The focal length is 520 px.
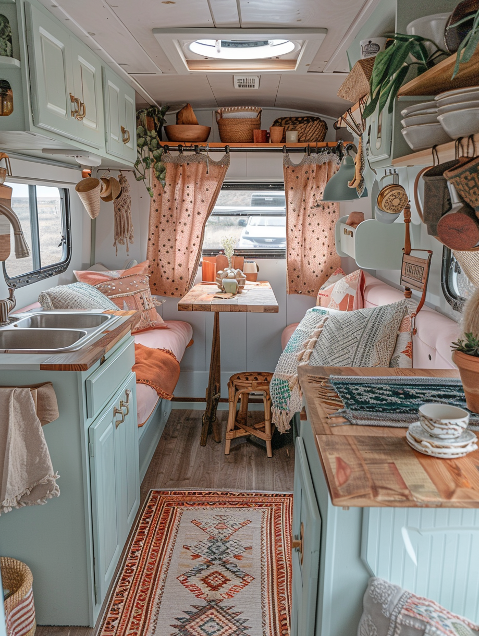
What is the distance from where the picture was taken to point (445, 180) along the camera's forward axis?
1.41m

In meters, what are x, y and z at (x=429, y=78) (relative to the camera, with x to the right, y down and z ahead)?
(0.51, -0.64, 1.41)

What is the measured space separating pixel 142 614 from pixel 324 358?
1.42m

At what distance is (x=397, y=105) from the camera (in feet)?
5.54

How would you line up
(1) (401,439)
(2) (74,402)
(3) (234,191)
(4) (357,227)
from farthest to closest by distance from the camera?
(3) (234,191) > (4) (357,227) > (2) (74,402) > (1) (401,439)

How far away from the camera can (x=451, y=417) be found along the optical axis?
1.13 m

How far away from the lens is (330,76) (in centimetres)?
314

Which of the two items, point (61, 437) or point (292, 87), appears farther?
point (292, 87)

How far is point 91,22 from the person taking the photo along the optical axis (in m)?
2.27

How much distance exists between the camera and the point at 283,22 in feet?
7.47

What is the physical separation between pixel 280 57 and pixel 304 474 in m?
2.35

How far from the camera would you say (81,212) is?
416 centimetres

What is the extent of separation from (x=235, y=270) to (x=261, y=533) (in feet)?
6.26

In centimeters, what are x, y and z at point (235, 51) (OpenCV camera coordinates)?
(-2, -147, 289)

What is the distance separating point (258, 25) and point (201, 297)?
1.73 metres

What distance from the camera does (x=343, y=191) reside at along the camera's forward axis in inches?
112

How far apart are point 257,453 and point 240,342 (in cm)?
118

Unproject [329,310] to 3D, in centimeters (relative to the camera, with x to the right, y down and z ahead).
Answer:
(52, -4, 301)

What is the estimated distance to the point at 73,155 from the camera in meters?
2.76

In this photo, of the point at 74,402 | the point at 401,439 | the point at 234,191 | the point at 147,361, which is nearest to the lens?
the point at 401,439

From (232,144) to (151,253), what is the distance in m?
1.08

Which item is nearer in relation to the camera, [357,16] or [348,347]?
[357,16]

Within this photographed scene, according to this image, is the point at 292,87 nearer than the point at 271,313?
Yes
